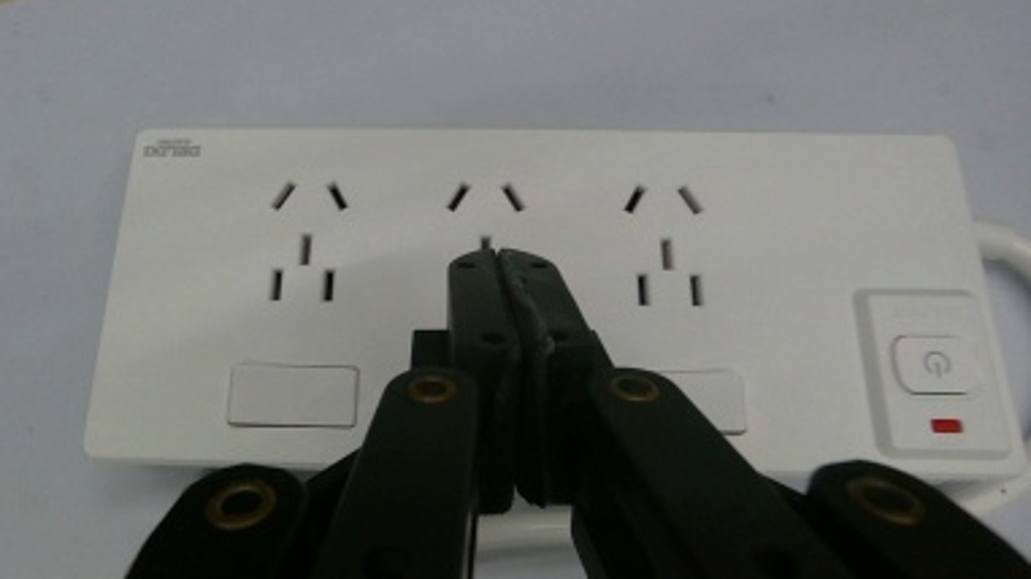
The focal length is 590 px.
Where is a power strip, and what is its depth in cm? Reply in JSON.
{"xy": [761, 215], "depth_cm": 14.4}
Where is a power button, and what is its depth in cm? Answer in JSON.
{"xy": [929, 369], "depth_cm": 13.1}
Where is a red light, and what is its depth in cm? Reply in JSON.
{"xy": [948, 426], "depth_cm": 12.9}
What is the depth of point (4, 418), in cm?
15.8
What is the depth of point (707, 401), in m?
0.13
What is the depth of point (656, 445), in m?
0.07
